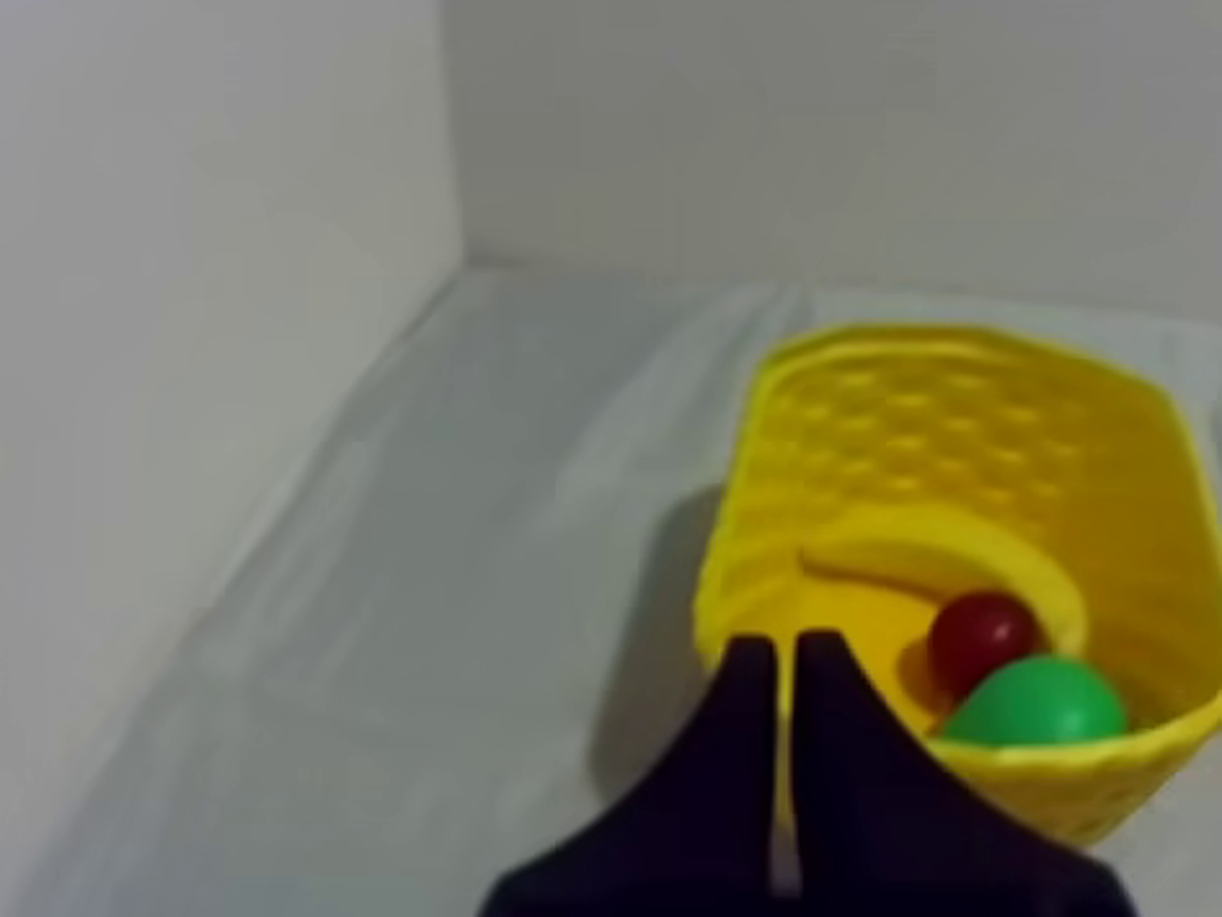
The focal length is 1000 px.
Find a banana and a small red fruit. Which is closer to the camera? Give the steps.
Banana: at (928, 551), depth ≈ 45.6 cm
Small red fruit: at (980, 634), depth ≈ 38.4 cm
Compare the depths: 38.4 < 45.6
Answer: small red fruit
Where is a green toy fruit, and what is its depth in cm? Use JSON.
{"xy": [1034, 706], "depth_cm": 32.8}
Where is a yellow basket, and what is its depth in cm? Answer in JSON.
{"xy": [1171, 502], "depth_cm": 38.0}
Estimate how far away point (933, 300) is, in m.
0.69
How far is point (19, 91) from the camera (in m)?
0.30
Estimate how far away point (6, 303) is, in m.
0.32
